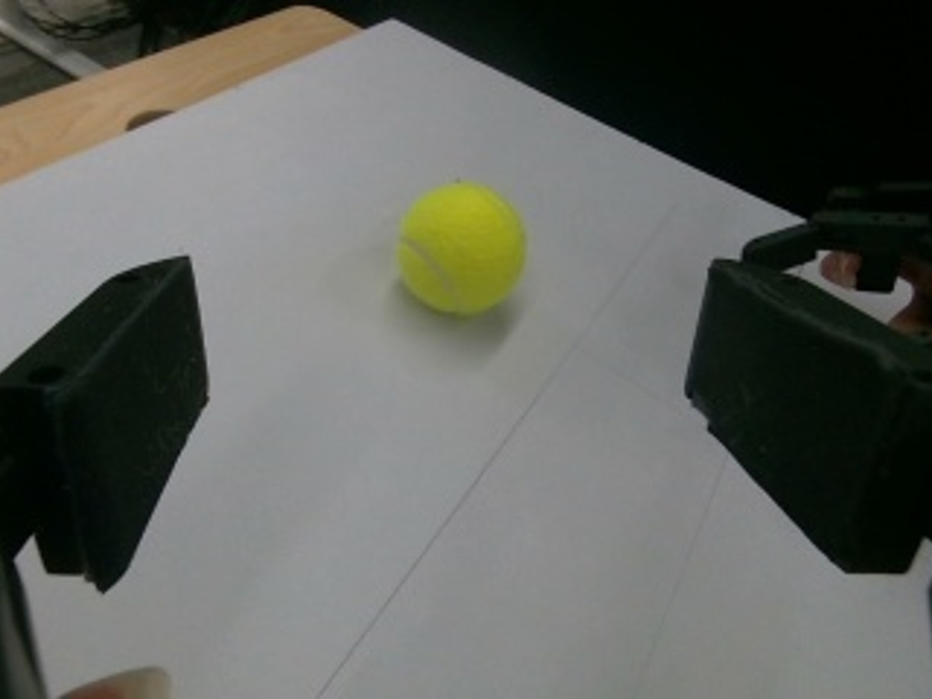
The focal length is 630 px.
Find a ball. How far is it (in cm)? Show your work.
Pixel: (461, 246)
Opposite edges: (461, 182), (461, 316)
Size in the image = 316 - 182 = 134 px
True size ≈ 6.6 cm
Depth = focal length × true size / size in the image = 630 × 6.6 / 134 = 31.0 cm
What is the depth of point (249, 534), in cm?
24.2
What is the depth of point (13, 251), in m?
0.316
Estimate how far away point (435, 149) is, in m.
0.449
